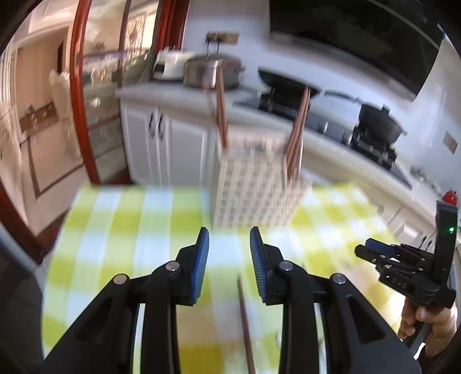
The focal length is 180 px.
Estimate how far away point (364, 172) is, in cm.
43.8
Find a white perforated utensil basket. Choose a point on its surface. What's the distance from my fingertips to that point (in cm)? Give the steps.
Where the fingertips would meet: pixel (229, 235), depth ≈ 13.1 cm
White perforated utensil basket: pixel (252, 190), depth ≈ 24.3 cm
Forward = object depth - fingertip depth = 24.3 - 13.1 = 11.2 cm
Right of the fingertips ≈ 3.1 cm
Down from the fingertips ≈ -3.4 cm
Total distance = sqrt(forward^2 + right^2 + down^2) = sqrt(11.2^2 + 3.1^2 + (-3.4)^2) = 12.1 cm
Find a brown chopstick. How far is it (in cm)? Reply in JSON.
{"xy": [239, 283], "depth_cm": 23.3}
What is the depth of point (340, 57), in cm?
63.3
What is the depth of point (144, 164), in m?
1.043
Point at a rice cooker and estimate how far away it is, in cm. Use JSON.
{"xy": [168, 68], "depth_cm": 85.6}
